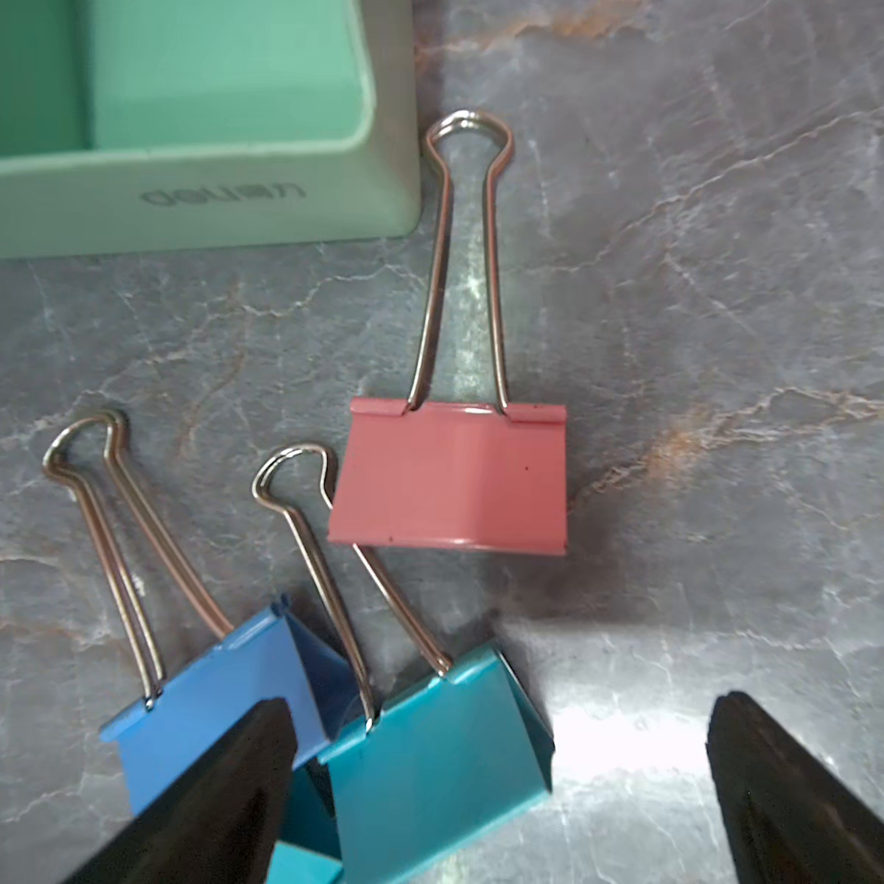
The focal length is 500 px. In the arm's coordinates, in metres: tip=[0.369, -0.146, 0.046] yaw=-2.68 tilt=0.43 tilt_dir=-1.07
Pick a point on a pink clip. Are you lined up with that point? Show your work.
Pink clip: pixel (450, 474)
Going straight down, the gripper lands at: (504, 654)
Gap right in the picture ≈ -0.012 m
Gap up in the picture ≈ 0.043 m
Picture right, in the arm's axes = (cos(yaw), sin(yaw)) = (cos(-2.68), sin(-2.68)) = (-0.895, -0.445)
Picture up, in the arm's axes = (-sin(yaw), cos(yaw)) = (0.445, -0.895)
Move = gap right × picture right + gap up × picture up = -0.012 × (-0.895, -0.445) + 0.043 × (0.445, -0.895) = (0.030, -0.033) m
Target = tip + move = (0.369, -0.146) + (0.030, -0.033) = (0.399, -0.179) m
Distance to move = √(0.030² + (-0.033)²) = 0.045 m
Lined up (within 0.02 m)? 0.045 ≥ 0.02, so no
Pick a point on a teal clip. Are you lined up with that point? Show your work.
Teal clip: pixel (435, 757)
Going straight down, the gripper lands at: (504, 654)
Gap right in the picture ≈ -0.017 m
Gap up in the picture ≈ -0.021 m
Picture right, in the arm's axes = (cos(yaw), sin(yaw)) = (cos(-2.68), sin(-2.68)) = (-0.895, -0.445)
Picture up, in the arm's axes = (-sin(yaw), cos(yaw)) = (0.445, -0.895)
Move = gap right × picture right + gap up × picture up = -0.017 × (-0.895, -0.445) + (-0.021) × (0.445, -0.895) = (0.006, 0.026) m
Target = tip + move = (0.369, -0.146) + (0.006, 0.026) = (0.375, -0.120) m
Distance to move = √(0.006² + 0.026²) = 0.027 m
Lined up (within 0.02 m)? 0.027 ≥ 0.02, so no
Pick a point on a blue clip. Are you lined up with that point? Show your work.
Blue clip: pixel (227, 672)
Going straight down, the gripper lands at: (504, 654)
Gap right in the picture ≈ -0.064 m
Gap up in the picture ≈ -0.001 m
Picture right, in the arm's axes = (cos(yaw), sin(yaw)) = (cos(-2.68), sin(-2.68)) = (-0.895, -0.445)
Picture up, in the arm's axes = (-sin(yaw), cos(yaw)) = (0.445, -0.895)
Move = gap right × picture right + gap up × picture up = -0.064 × (-0.895, -0.445) + (-0.001) × (0.445, -0.895) = (0.057, 0.029) m
Target = tip + move = (0.369, -0.146) + (0.057, 0.029) = (0.426, -0.117) m
Distance to move = √(0.057² + 0.029²) = 0.064 m
Lined up (within 0.02 m)? 0.064 ≥ 0.02, so no
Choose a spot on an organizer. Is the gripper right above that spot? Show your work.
Organizer: pixel (105, 206)
Going straight down, the gripper lands at: (504, 654)
Gap right in the picture ≈ -0.079 m
Gap up in the picture ≈ 0.093 m
Picture right, in the arm's axes = (cos(yaw), sin(yaw)) = (cos(-2.68), sin(-2.68)) = (-0.895, -0.445)
Picture up, in the arm's axes = (-sin(yaw), cos(yaw)) = (0.445, -0.895)
Move = gap right × picture right + gap up × picture up = -0.079 × (-0.895, -0.445) + 0.093 × (0.445, -0.895) = (0.112, -0.048) m
Target = tip + move = (0.369, -0.146) + (0.112, -0.048) = (0.481, -0.194) m
Distance to move = √(0.112² + (-0.048)²) = 0.122 m
Lined up (within 0.02 m)? 0.122 ≥ 0.02, so no
